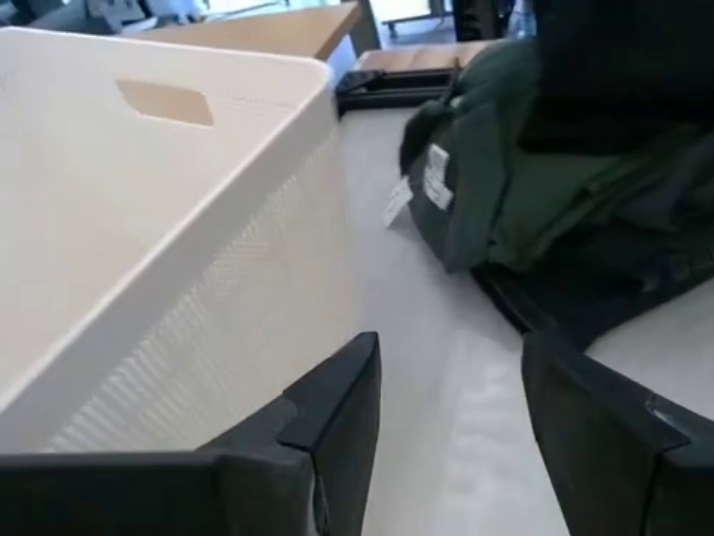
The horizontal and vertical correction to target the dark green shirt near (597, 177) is 12 cm to the right and 1 cm up.
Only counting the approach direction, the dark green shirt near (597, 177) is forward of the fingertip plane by 22 cm.
